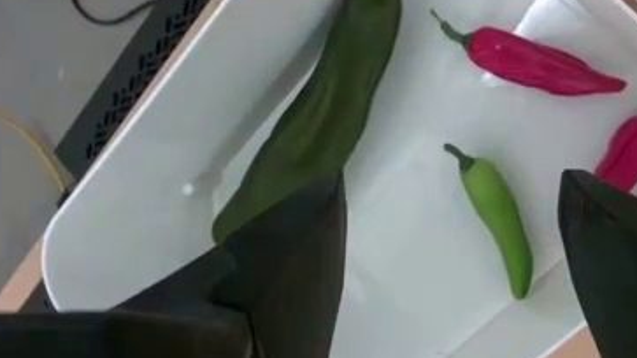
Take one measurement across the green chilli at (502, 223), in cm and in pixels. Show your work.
Real size: about 5.3 cm
Edges: (471, 157), (531, 284)
Size in the image = sqrt((531 - 471)^2 + (284 - 157)^2) = 140 px
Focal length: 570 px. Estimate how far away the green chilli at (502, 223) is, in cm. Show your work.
Distance = focal length * real size / size in the image = 570 * 5.3 / 140 = 21.6 cm
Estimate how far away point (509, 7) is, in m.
0.211
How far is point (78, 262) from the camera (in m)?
0.191
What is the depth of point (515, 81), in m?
0.206
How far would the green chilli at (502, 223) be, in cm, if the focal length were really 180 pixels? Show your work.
Distance = focal length * real size / size in the image = 180 * 5.3 / 140 = 6.8 cm
